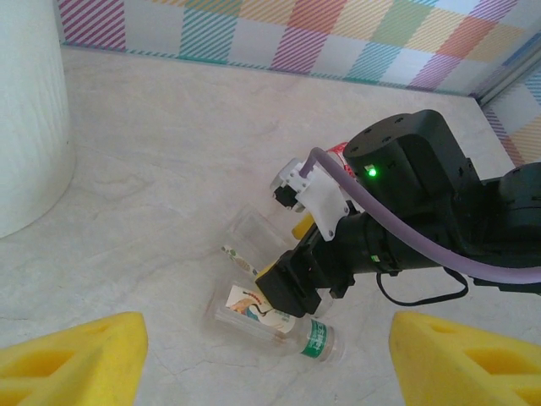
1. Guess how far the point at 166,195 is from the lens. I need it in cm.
44.2 cm
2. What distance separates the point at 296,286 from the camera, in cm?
31.1 cm
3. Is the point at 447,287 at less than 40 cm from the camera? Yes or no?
no
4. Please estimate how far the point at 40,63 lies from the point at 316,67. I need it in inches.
21.1 in
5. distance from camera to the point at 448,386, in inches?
2.6 in
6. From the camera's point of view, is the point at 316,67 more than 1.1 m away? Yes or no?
no
